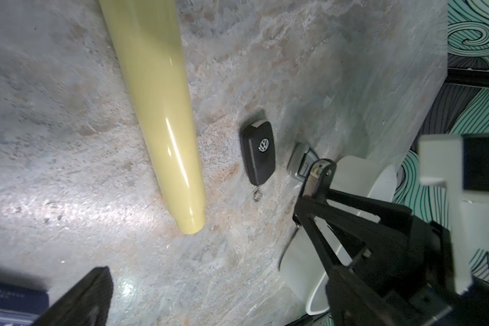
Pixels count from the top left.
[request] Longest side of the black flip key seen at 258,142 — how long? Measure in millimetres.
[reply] Roughly 63mm.
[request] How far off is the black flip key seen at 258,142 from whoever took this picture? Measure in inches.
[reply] The depth is 8.1in.
